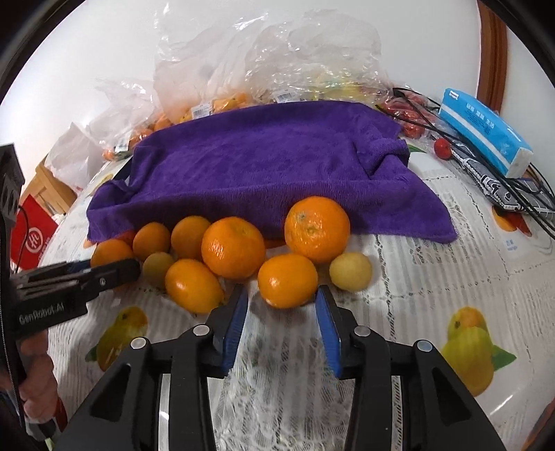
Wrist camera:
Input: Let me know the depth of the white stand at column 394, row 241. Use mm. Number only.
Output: No white stand in this image
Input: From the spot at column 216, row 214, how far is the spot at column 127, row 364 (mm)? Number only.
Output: 118
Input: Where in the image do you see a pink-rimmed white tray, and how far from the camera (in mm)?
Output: Not visible
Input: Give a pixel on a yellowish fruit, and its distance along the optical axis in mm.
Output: column 350, row 271, 114 mm
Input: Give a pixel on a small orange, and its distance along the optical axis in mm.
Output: column 287, row 279, 104 mm
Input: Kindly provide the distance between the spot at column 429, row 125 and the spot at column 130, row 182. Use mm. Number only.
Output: 425
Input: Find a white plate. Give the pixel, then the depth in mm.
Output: Not found
